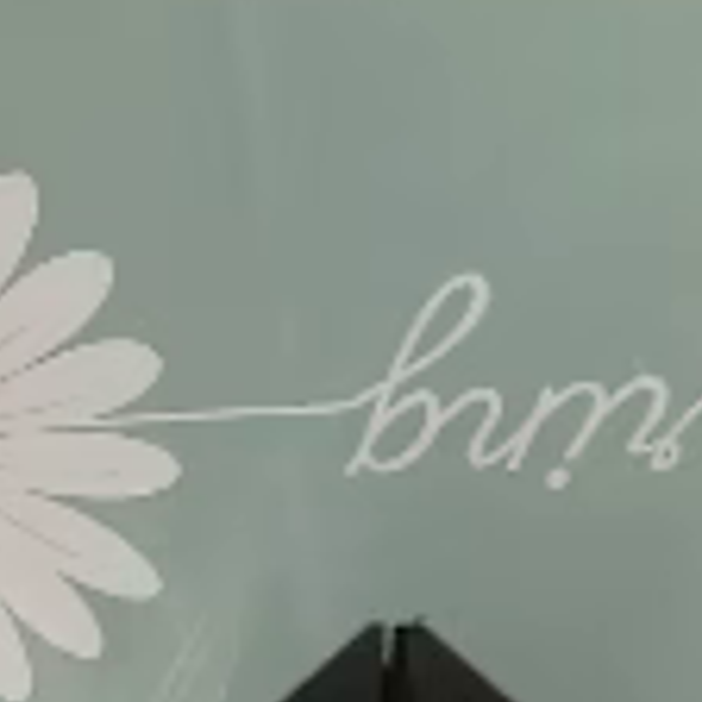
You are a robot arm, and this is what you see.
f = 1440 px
What's the z-distance of pixel <203, 567> from the camera? Answer in a sentence.
Pixel <203, 567> sits 0.297 m from the camera.
What's the z-distance of pixel <341, 347> from the camera? Answer in a sentence.
Pixel <341, 347> sits 0.279 m from the camera.
What's the z-distance of pixel <379, 586> from the camera? Answer in a sentence.
Pixel <379, 586> sits 0.292 m from the camera.
What's the z-distance of pixel <316, 84> from the camera? Answer in a sentence.
Pixel <316, 84> sits 0.265 m from the camera.
What's the z-distance of pixel <648, 291> from the camera? Answer in a sentence.
Pixel <648, 291> sits 0.266 m from the camera.
What's the z-distance of pixel <385, 9> from the camera? Answer in a sentence.
Pixel <385, 9> sits 0.259 m from the camera.
What is the depth value of pixel <128, 485>? Answer in a sentence.
From where the picture was taken, pixel <128, 485> is about 0.295 m away.
Report the point-to-point distance between pixel <648, 291> and pixel <203, 567>. Answer in a sentence.
The straight-line distance between pixel <648, 291> and pixel <203, 567> is 0.107 m.
